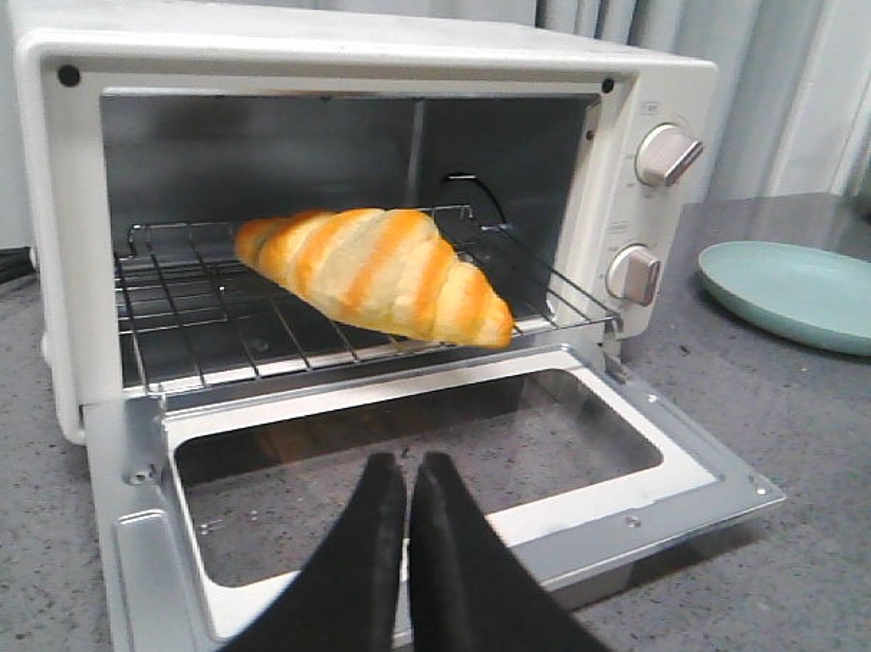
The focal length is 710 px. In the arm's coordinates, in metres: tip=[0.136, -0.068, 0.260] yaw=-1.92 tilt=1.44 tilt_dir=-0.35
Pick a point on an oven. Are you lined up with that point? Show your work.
Oven: at (354, 73)
Where the gripper would land, going straight down: below the image
Gap right in the image ≈ -0.022 m
Gap up in the image ≈ 0.236 m
Image right, in the arm's axes = (cos(yaw), sin(yaw)) = (cos(-1.92), sin(-1.92)) = (-0.342, -0.940)
Image up, in the arm's axes = (-sin(yaw), cos(yaw)) = (0.940, -0.342)
Move = gap right × image right + gap up × image up = -0.022 × (-0.342, -0.940) + 0.236 × (0.940, -0.342) = (0.229, -0.060) m
Goal = tip + move = (0.136, -0.068) + (0.229, -0.060) = (0.365, -0.128) m
Distance to move = √(0.229² + (-0.060)²) = 0.237 m
Lined up (within 0.02 m)? 0.237 ≥ 0.02, so no
